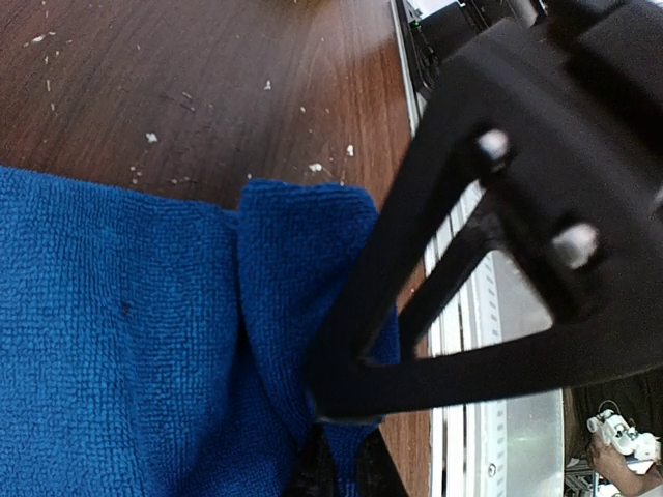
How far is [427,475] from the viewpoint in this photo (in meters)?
0.15

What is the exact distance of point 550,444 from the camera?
39.0 centimetres

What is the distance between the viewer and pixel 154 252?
0.07 m

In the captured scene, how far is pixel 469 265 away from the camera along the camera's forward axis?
0.11m

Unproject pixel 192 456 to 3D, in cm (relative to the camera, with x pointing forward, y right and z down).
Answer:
(6.2, -3.2, 4.2)

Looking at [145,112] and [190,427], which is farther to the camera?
[145,112]

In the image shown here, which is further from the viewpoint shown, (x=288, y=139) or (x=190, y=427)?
(x=288, y=139)

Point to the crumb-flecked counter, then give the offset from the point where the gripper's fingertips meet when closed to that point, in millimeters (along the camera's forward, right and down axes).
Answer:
[155, 83], offset (-2, -60, -109)

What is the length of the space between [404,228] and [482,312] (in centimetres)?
21.0

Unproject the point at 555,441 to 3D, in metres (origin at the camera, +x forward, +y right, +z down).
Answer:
(0.433, 0.345, 0.292)

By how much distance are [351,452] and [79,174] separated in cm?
10.0

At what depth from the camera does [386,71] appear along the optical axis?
241 mm

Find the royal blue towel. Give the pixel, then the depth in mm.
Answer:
(124, 342), 57 mm

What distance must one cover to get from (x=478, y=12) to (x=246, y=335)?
348mm

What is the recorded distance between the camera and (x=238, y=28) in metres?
0.13

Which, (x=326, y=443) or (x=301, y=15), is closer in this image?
(x=326, y=443)

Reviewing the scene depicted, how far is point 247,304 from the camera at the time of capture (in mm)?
76

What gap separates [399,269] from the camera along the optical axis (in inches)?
2.56

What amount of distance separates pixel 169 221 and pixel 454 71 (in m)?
0.07
